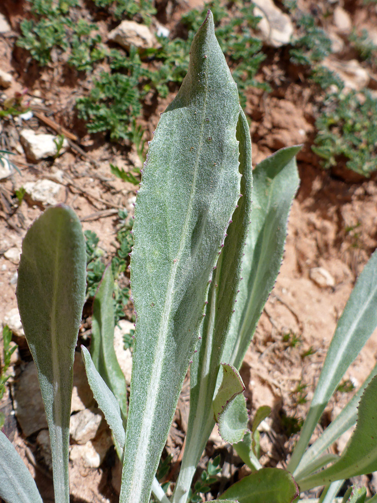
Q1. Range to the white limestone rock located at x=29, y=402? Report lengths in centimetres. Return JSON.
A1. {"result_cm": 24.4}

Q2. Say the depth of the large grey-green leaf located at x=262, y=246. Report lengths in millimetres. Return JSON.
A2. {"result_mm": 242}

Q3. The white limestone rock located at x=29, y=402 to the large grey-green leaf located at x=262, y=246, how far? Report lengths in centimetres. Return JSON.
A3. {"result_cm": 13.6}

